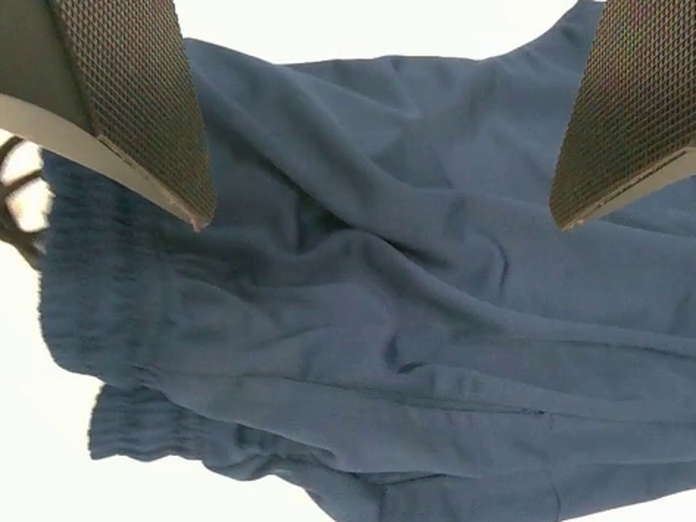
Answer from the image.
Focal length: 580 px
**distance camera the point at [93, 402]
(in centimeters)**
23.7 centimeters

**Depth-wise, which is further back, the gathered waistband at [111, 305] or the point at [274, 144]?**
the point at [274, 144]

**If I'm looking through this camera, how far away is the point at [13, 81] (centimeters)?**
6.6 centimeters

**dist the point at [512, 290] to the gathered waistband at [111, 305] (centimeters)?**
18.4 centimeters

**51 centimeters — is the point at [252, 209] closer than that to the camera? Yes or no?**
yes

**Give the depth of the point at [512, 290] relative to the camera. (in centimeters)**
28.4 centimeters

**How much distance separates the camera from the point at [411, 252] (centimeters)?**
27.0 centimeters

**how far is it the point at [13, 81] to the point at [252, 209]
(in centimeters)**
17.9 centimeters

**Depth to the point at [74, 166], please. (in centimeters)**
22.0 centimeters

